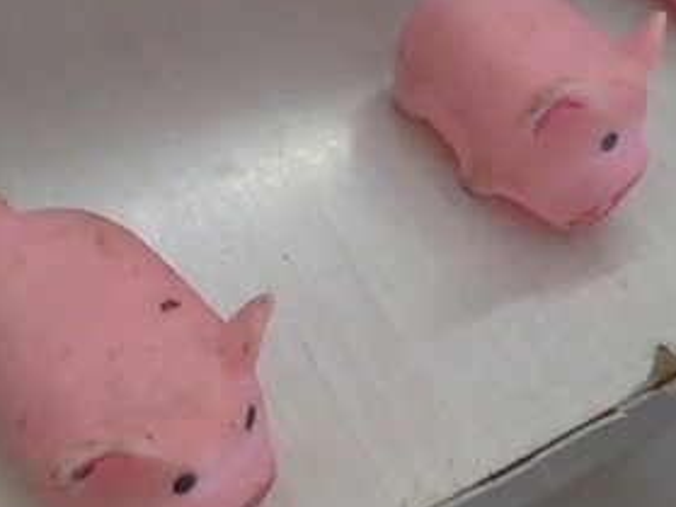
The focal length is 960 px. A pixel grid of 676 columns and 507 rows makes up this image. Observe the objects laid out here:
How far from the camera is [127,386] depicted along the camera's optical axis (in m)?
0.102

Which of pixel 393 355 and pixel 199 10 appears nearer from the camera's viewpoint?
pixel 393 355

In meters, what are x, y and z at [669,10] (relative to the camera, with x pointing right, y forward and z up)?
(0.068, 0.205, 0.050)

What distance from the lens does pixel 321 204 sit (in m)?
0.155

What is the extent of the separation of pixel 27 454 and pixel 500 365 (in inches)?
2.97

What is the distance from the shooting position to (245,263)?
0.476 feet

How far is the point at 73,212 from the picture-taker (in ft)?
0.387

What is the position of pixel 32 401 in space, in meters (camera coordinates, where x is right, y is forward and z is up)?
(-0.034, 0.102, -0.016)

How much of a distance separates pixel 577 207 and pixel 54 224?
8.4 centimetres

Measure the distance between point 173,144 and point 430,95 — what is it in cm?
4.3

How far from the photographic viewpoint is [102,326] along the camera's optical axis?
0.105 metres

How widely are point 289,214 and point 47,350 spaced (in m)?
0.058

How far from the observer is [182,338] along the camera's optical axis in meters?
0.108

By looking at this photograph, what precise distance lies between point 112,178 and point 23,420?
5.3 centimetres

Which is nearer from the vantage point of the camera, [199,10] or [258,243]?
[258,243]

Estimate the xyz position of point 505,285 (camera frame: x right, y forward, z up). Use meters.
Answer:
(0.027, 0.158, -0.005)

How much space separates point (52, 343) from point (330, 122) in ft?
0.246

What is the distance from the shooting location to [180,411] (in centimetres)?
10.3

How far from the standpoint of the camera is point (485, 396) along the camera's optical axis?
0.480ft

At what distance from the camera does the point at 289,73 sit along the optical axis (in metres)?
0.167
